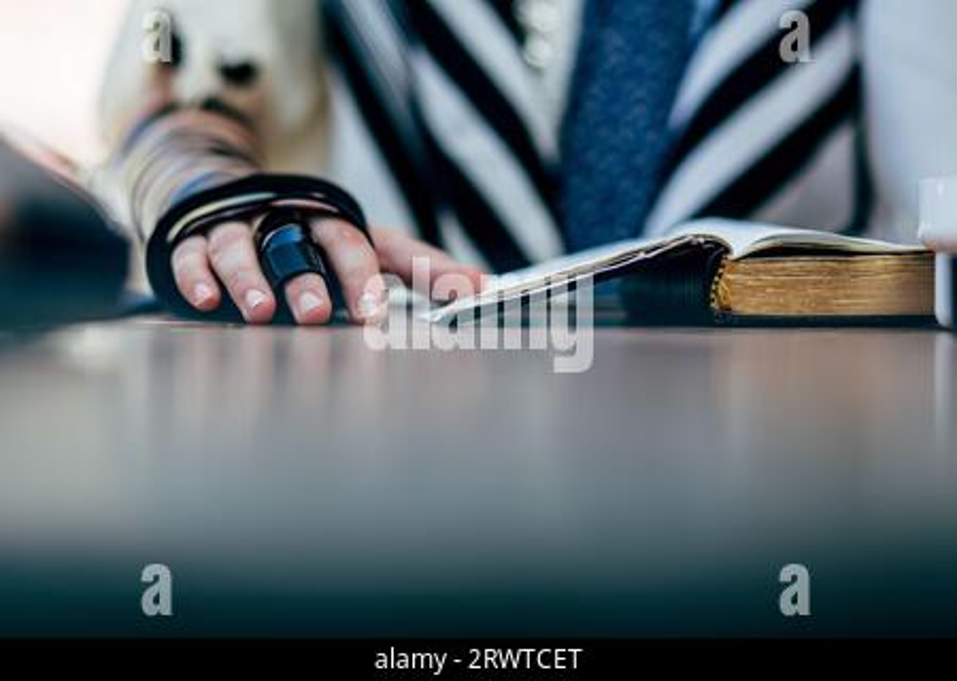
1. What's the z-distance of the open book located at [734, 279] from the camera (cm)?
about 65.5 cm
